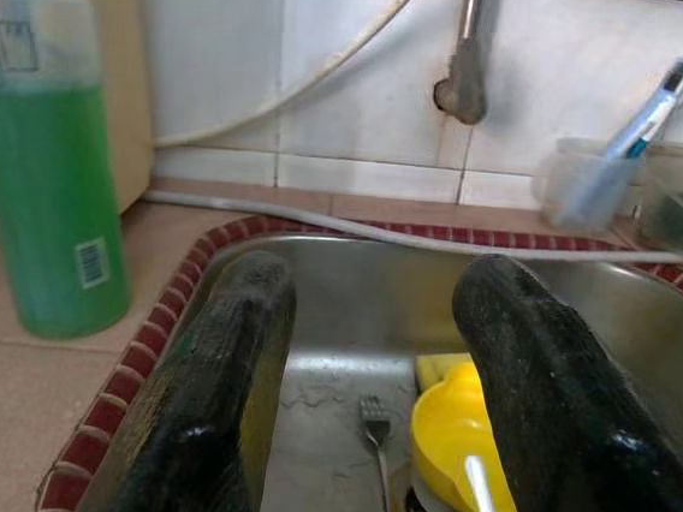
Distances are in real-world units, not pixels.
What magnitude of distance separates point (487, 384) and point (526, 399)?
0.018m

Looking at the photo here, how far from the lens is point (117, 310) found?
11.19 inches

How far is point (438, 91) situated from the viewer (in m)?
0.450

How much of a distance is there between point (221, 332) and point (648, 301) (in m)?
0.453

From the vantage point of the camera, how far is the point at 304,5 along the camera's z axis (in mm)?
425

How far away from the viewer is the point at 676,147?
46.2 centimetres

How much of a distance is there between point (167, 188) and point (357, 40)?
0.224m

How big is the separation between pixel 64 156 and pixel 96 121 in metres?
0.025

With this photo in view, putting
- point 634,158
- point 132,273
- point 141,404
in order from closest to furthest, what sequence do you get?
point 141,404 → point 132,273 → point 634,158

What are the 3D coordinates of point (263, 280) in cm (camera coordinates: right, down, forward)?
(-1.4, 0.4, 8.7)

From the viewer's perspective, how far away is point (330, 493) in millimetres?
379

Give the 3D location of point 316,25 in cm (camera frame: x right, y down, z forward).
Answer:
(-2.2, -21.0, 43.2)

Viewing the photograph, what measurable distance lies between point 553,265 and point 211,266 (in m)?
0.302

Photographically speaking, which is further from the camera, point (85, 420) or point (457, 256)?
point (457, 256)

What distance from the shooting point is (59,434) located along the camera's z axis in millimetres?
216

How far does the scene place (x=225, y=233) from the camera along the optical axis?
0.407m

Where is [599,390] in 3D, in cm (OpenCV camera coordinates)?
(3.3, 1.7, 6.2)

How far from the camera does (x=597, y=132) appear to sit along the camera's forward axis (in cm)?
48.1

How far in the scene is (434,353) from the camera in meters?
0.487

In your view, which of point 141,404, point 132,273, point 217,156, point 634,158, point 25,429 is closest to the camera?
point 141,404

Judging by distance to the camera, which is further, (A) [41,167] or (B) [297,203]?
(B) [297,203]

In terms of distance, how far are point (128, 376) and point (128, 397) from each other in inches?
0.51
